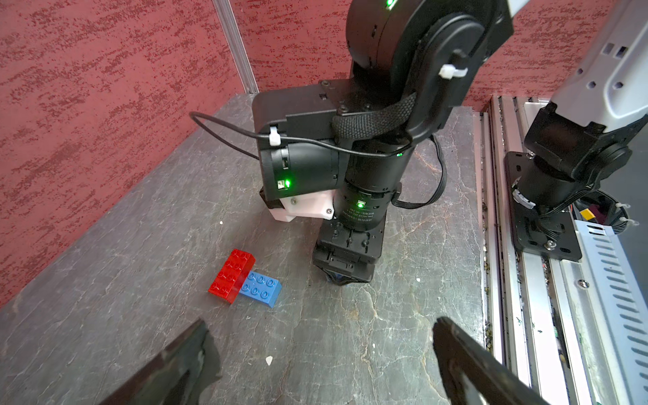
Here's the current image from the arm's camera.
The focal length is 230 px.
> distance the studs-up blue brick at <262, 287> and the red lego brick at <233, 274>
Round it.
Taking depth into account, the studs-up blue brick at <262, 287> and the red lego brick at <233, 274> are 4 cm apart.
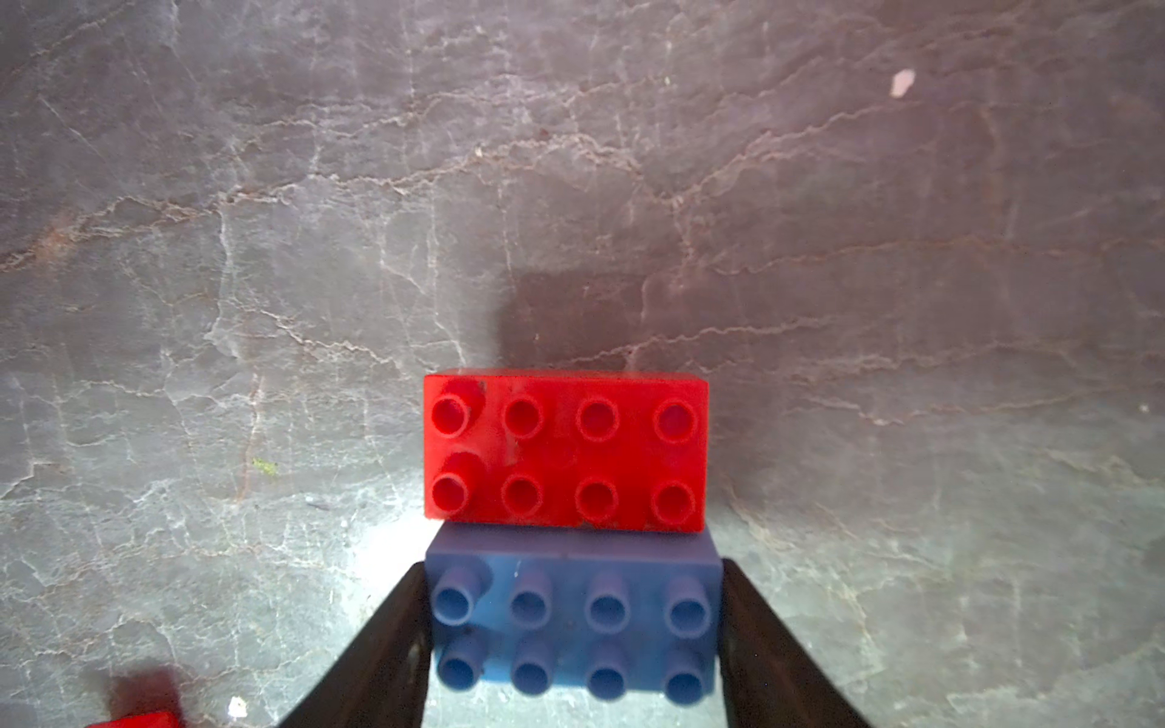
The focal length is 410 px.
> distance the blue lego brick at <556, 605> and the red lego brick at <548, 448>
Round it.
Taking depth into account, the blue lego brick at <556, 605> and the red lego brick at <548, 448> are 3 cm apart.
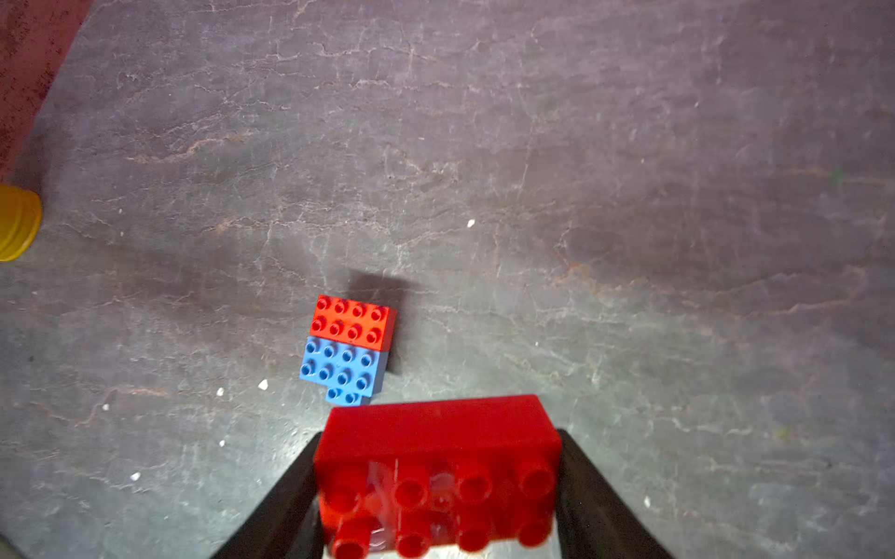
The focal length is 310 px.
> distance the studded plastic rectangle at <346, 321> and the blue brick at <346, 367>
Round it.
Taking depth into account, the studded plastic rectangle at <346, 321> and the blue brick at <346, 367> are 3 cm apart.
